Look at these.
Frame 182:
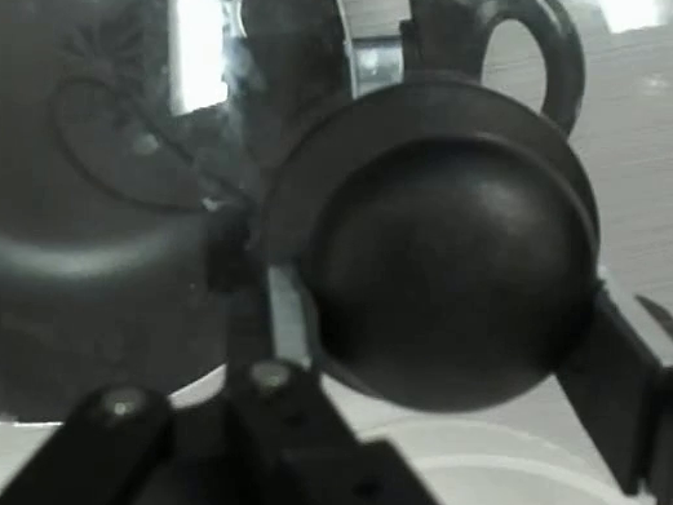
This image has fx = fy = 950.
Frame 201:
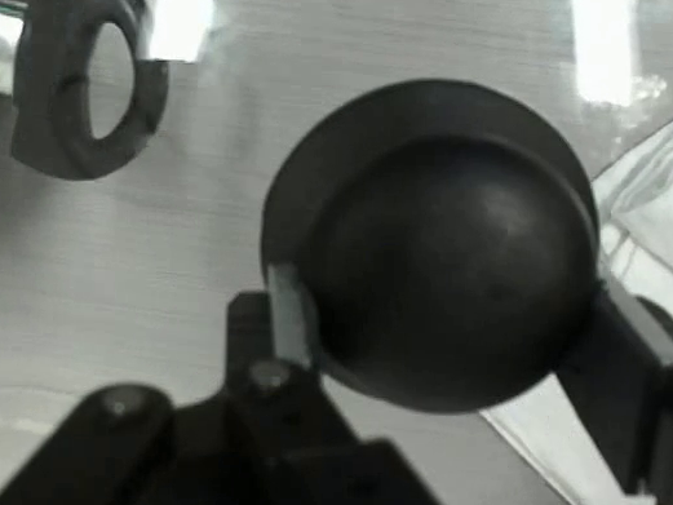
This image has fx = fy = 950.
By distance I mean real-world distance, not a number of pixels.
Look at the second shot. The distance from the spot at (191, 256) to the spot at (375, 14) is 5.8 inches.
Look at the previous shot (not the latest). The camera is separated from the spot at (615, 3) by 16.3 inches.
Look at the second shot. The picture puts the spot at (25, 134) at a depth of 13.3 inches.
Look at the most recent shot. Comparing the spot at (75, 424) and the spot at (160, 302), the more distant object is the spot at (160, 302).
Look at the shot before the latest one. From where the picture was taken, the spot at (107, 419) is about 4.4 inches away.
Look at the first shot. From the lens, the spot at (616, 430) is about 5.9 inches away.
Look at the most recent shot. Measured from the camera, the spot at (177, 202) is 17.8 inches away.
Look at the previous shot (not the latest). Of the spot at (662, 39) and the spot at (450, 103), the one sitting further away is the spot at (662, 39).
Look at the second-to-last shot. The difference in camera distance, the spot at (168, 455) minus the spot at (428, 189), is -1.5 inches.
